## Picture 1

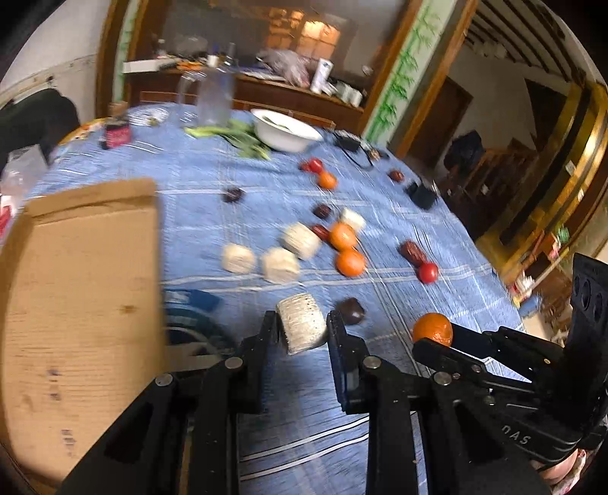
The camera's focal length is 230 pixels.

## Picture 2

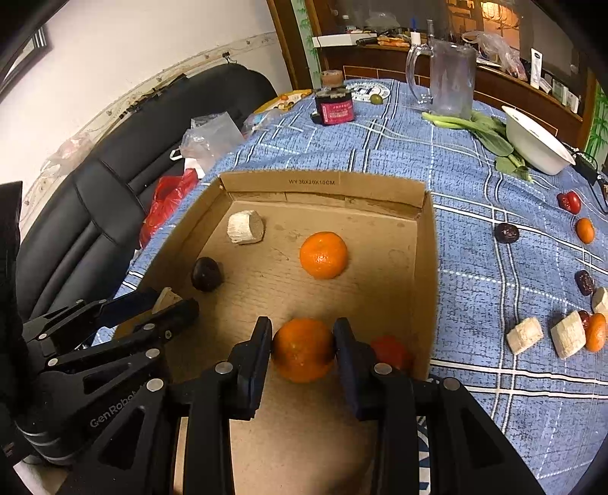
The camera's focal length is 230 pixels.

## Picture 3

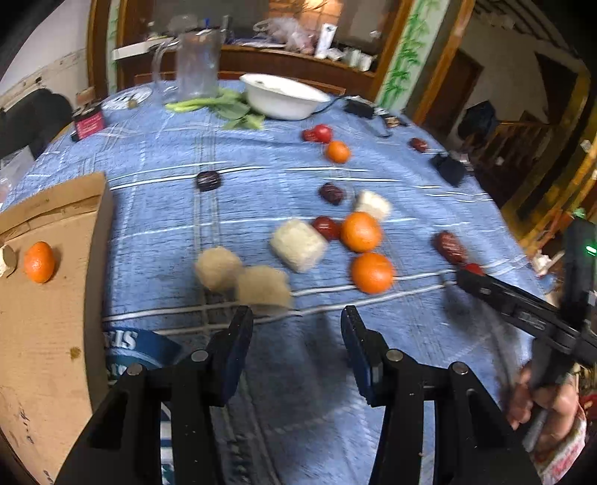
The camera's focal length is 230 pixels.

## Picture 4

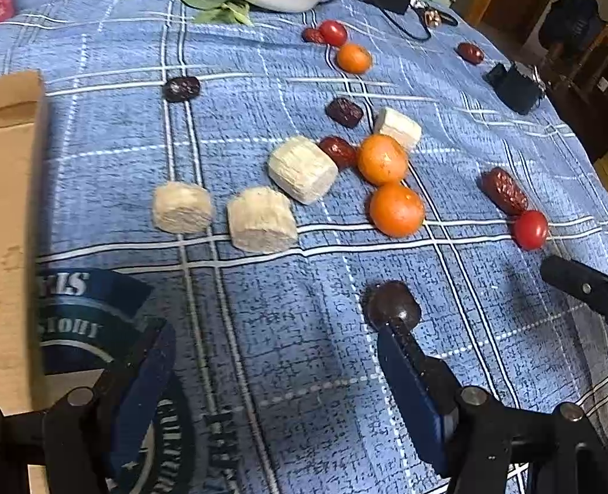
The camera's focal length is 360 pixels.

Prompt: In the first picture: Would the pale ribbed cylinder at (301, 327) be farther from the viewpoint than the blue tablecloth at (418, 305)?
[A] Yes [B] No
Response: B

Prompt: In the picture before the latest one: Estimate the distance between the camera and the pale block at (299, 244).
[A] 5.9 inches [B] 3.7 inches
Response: A

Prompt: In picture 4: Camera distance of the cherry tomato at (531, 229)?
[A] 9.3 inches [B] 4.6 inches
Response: A

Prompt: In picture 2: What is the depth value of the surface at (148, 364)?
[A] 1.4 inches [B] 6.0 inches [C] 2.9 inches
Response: C

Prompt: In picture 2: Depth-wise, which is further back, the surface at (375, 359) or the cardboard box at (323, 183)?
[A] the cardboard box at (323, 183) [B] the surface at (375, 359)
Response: A

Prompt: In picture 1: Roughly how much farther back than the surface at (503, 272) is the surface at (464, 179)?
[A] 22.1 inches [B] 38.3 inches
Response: B

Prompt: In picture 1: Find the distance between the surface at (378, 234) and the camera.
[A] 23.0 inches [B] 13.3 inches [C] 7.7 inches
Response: B

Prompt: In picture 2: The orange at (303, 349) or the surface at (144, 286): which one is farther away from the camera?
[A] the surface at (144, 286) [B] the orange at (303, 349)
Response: A

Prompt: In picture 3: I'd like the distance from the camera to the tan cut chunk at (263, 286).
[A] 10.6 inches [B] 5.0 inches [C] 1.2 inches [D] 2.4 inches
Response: B

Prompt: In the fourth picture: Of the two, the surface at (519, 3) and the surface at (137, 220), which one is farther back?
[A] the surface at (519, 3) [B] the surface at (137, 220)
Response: A

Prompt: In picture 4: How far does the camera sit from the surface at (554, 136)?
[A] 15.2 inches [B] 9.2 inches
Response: A

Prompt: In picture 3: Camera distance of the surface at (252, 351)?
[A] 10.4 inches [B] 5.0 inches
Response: B

